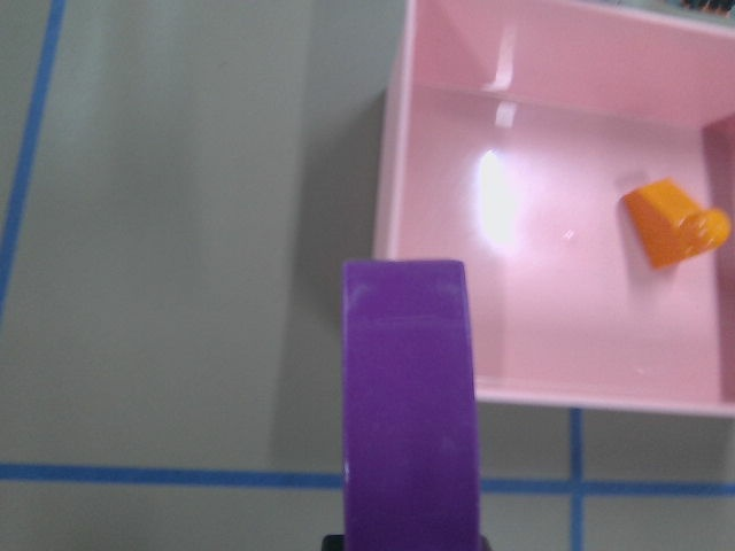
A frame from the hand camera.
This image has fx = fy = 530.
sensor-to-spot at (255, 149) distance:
39.2 cm
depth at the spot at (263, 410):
35.8 cm
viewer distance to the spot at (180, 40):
39.8 cm
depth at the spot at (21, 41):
37.8 cm
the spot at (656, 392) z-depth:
40.5 cm
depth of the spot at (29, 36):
38.0 cm
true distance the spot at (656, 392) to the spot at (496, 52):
27.9 cm
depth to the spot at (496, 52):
37.7 cm
